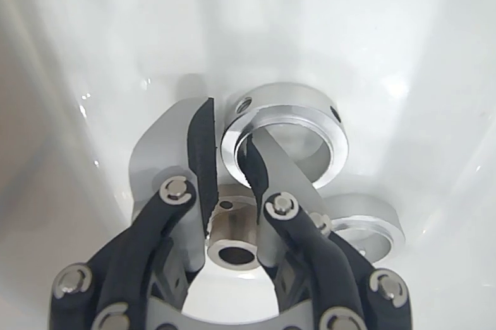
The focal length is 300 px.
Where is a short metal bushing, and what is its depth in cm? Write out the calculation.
Location: (230, 247)
Opposite edges: (229, 184), (234, 271)
Apparent size = sqrt((234 - 229)**2 + (271 - 184)**2) = 87 px
True size ~ 4.6 cm
Distance from the camera = focal length * true size / apparent size = 300 * 4.6 / 87 = 15.9 cm
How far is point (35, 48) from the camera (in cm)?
11.2
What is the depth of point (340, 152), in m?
0.117
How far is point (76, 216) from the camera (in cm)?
14.4
